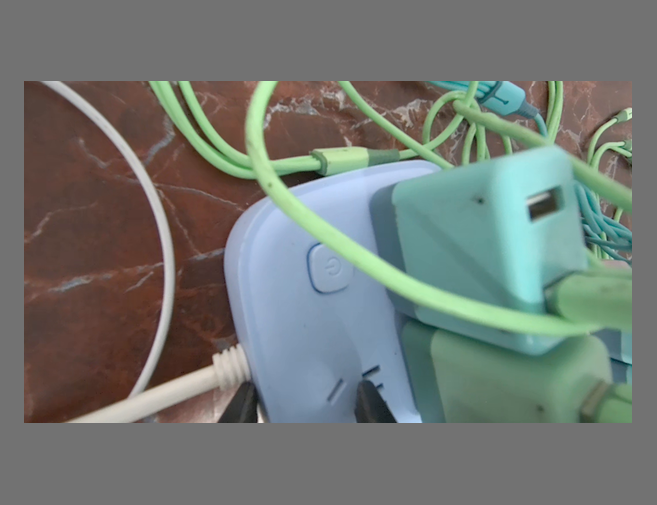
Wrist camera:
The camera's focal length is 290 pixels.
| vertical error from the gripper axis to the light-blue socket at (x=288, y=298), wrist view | up by 0.032 m |
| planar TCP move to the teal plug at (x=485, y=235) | right by 0.041 m; up by 0.058 m |
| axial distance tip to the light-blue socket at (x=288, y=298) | 0.008 m |
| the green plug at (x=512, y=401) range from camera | 0.069 m |
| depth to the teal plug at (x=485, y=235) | 0.066 m |
